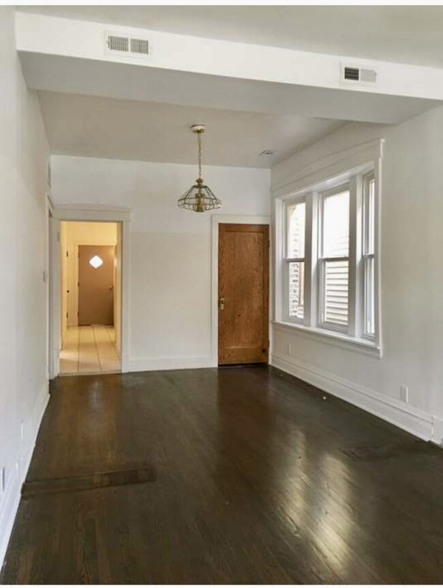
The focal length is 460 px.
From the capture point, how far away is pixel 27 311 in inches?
132

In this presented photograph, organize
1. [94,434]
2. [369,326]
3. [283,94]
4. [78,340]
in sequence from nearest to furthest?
[283,94], [94,434], [369,326], [78,340]

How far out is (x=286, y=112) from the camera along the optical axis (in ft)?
11.9

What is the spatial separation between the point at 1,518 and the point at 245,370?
4.56 m

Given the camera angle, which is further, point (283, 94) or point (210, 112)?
point (210, 112)

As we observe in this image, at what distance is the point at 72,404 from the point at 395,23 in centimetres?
429

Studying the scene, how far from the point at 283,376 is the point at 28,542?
4.17m

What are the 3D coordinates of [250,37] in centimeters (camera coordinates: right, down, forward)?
(18, -160, 289)

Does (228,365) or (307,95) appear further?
(228,365)

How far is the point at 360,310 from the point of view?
4.85m

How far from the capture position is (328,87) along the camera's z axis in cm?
317

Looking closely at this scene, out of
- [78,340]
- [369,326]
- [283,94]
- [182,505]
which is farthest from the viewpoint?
[78,340]

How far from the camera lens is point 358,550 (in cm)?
225

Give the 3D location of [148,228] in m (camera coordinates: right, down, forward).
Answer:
(-1.00, -0.91, 6.39)

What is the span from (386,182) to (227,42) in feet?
6.72

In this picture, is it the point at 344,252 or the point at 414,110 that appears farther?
the point at 344,252

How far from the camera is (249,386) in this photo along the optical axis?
18.4 ft

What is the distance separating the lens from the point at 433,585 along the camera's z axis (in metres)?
1.99

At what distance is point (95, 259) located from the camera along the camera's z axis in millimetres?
12148

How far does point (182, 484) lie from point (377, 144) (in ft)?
11.2

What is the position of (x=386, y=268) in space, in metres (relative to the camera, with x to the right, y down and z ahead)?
(1.52, -0.23, 4.26)

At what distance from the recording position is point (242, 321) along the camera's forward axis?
6.86 meters

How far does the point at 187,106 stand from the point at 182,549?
3565 millimetres
